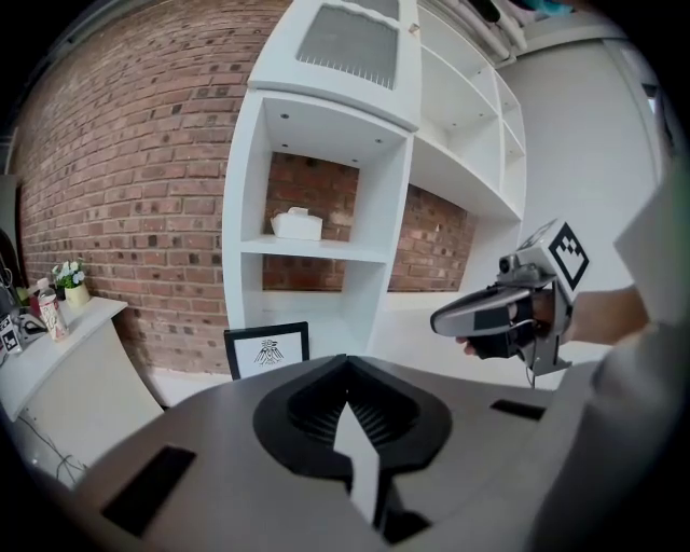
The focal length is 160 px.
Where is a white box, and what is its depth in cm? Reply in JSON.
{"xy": [297, 224], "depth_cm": 34.8}
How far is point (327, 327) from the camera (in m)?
0.468
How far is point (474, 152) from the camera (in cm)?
43.4
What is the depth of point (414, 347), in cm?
44.1
